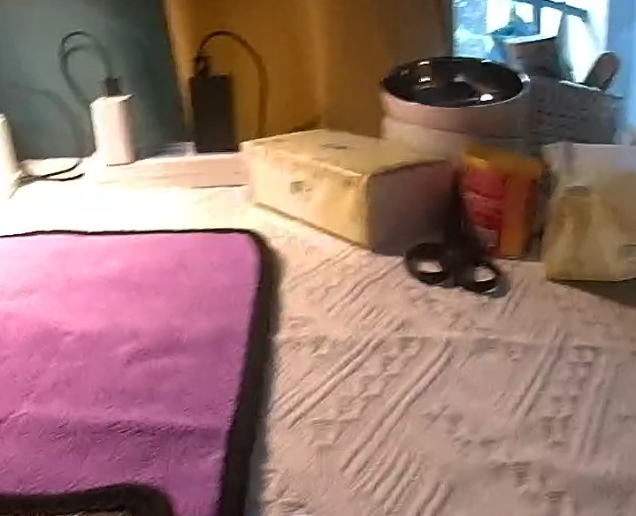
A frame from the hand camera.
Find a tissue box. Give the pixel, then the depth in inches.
x=332, y=182, 14 inches
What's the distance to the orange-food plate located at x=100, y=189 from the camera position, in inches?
No orange-food plate in view
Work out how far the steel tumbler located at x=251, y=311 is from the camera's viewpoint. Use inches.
Steel tumbler not found
